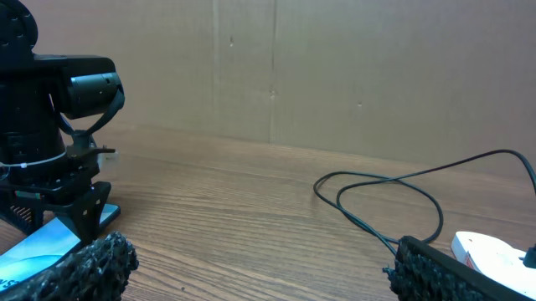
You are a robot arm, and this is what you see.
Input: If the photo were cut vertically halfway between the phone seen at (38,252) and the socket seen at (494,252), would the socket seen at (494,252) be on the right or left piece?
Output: right
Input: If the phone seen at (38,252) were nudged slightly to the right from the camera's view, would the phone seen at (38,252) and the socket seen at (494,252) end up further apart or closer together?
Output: closer together
